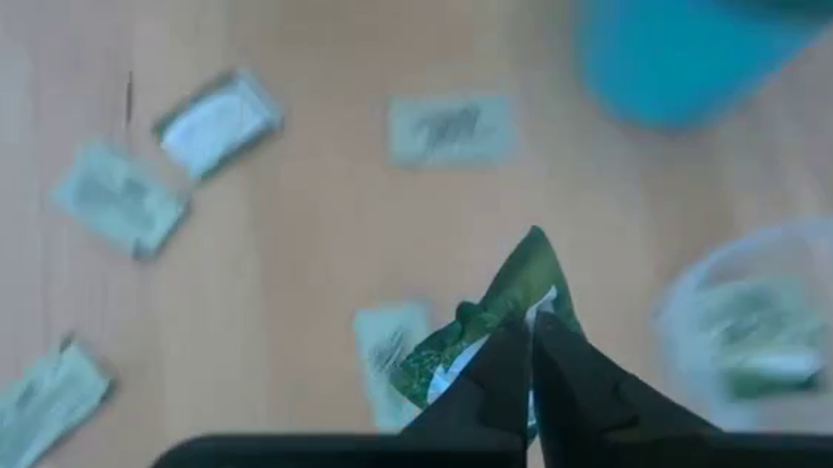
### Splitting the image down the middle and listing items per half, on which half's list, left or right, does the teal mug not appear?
Left.

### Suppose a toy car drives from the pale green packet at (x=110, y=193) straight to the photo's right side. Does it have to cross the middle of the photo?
Yes.

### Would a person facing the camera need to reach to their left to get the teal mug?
Yes.

